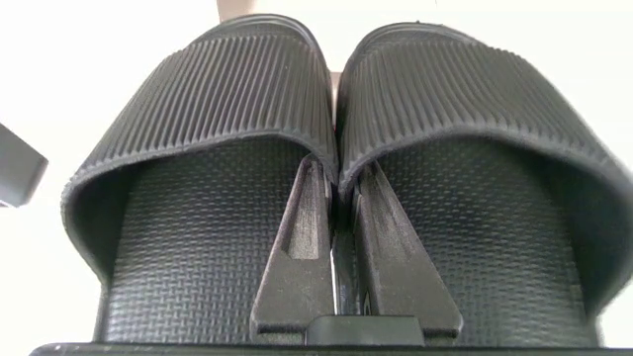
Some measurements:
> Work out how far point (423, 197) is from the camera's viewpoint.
Around 4.4 inches.
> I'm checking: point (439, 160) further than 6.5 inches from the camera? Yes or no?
No.
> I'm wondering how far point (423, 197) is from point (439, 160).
Around 0.6 inches.
